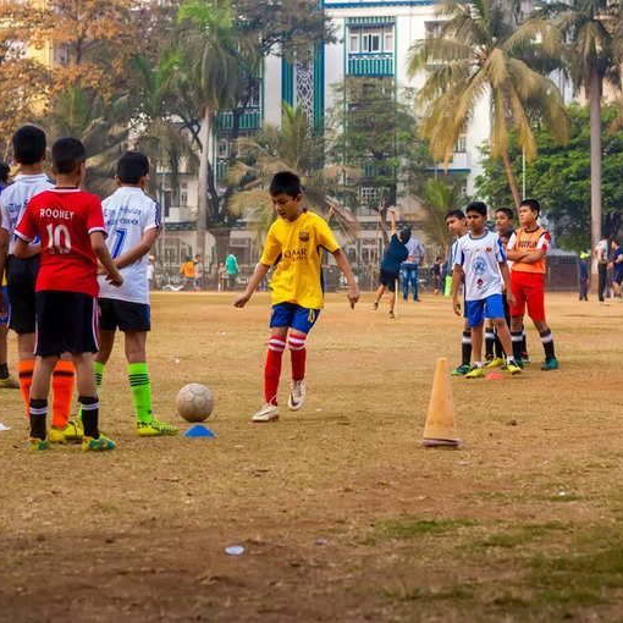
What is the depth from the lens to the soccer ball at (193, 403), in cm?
866.4
